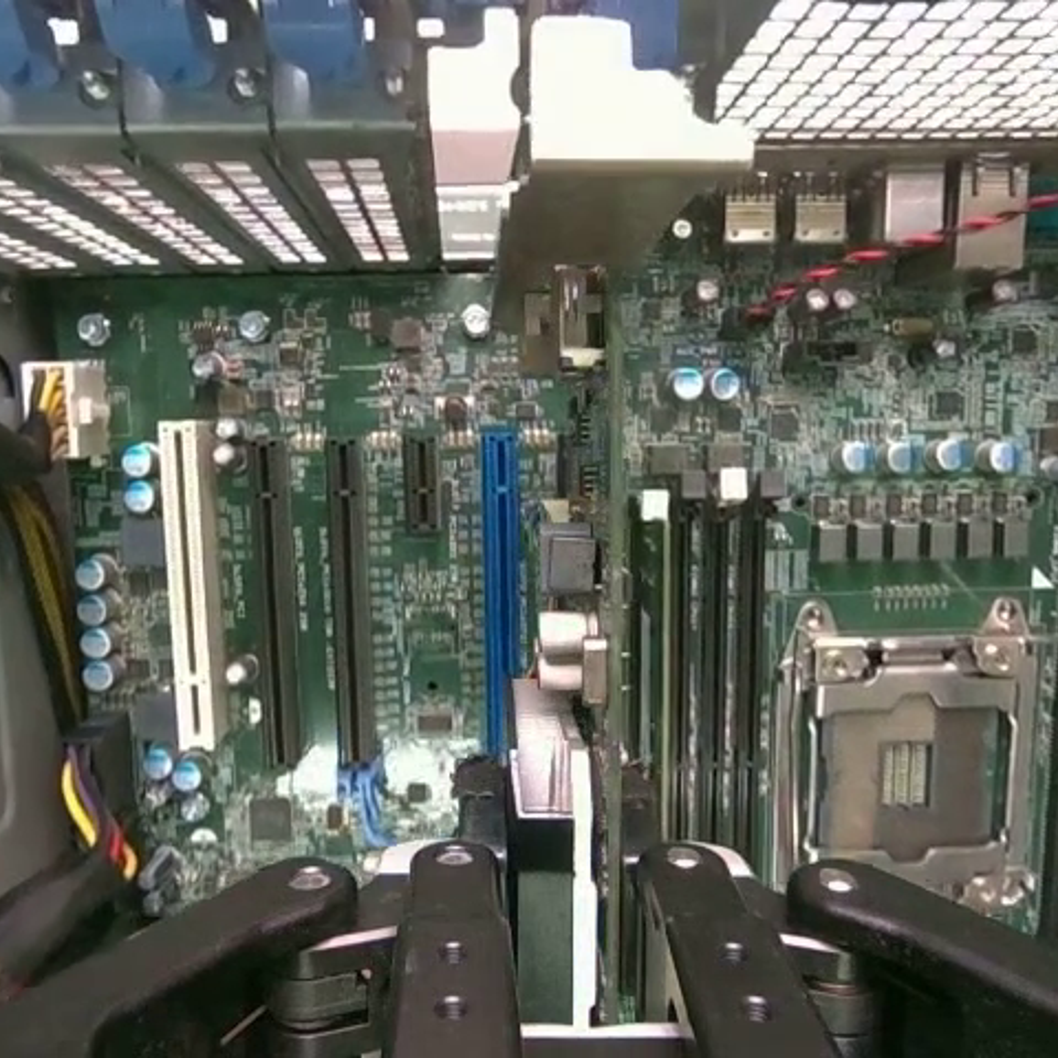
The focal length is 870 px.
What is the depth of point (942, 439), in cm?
23.2
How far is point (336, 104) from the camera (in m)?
0.120
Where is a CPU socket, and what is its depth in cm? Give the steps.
Pixel: (902, 728)
Opposite edges: (776, 745), (1032, 750)
Apparent size = √((1032 - 776)² + (750 - 745)²) = 256 px
Real size ≈ 7.5 cm
Depth = focal length · real size / apparent size = 870 · 7.5 / 256 = 25.5 cm
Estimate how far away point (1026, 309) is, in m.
0.235
